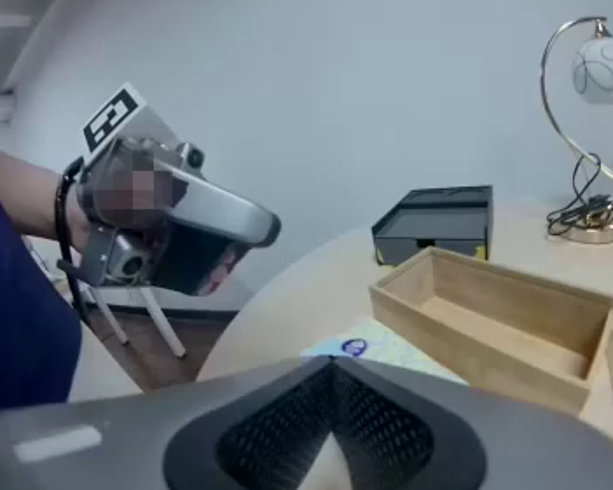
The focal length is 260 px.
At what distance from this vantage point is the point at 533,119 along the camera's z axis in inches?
31.26

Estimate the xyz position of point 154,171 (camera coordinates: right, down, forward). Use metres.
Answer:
(-0.103, -0.048, 0.162)

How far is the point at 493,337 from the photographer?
0.26 metres

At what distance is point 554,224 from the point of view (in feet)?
1.30

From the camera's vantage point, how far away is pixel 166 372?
141.9cm

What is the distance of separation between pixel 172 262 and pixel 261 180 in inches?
43.61

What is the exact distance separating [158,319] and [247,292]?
537 millimetres

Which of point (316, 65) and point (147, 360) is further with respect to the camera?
point (147, 360)

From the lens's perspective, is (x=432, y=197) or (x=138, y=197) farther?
(x=432, y=197)

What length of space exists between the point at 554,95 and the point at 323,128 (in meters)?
1.05

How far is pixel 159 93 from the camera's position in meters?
1.23

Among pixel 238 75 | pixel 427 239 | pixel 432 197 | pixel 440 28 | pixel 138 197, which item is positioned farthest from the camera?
pixel 238 75

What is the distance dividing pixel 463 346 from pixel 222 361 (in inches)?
12.19

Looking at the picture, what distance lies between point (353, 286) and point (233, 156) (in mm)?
1038

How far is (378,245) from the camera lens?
18.79 inches

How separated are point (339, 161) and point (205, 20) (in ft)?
3.21

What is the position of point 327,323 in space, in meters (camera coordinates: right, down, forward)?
(0.030, 0.118, 0.387)

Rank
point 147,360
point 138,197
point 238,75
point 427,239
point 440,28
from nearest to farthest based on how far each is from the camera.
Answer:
1. point 138,197
2. point 427,239
3. point 440,28
4. point 238,75
5. point 147,360

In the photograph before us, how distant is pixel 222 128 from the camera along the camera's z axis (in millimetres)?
1204

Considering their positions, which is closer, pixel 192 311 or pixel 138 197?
pixel 138 197

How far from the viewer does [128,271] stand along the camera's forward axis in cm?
19.2

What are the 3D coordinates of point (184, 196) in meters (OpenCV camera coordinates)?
(-0.081, -0.031, 0.165)

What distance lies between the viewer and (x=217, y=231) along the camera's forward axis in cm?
16.5
